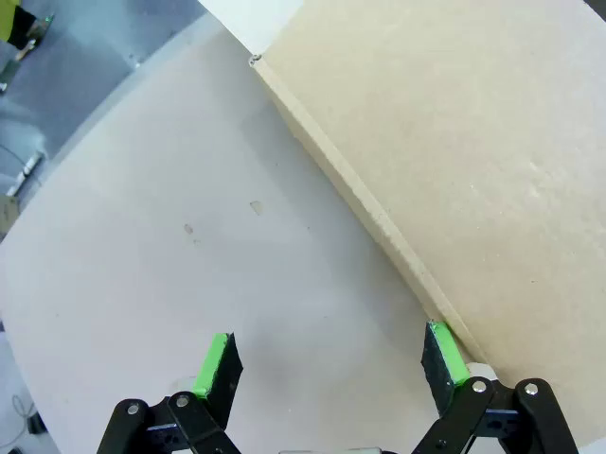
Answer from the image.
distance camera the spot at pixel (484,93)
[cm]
The camera is 10.5 centimetres from the spot at pixel (484,93).
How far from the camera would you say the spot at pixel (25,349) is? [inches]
Estimated at 11.8 inches.
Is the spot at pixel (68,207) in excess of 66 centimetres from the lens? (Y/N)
N
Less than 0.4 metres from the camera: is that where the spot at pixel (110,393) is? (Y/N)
Y
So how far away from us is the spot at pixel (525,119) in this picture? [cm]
Roughly 9.9 centimetres.
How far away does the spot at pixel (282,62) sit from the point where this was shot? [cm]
It's roughly 14.9 centimetres from the lens.
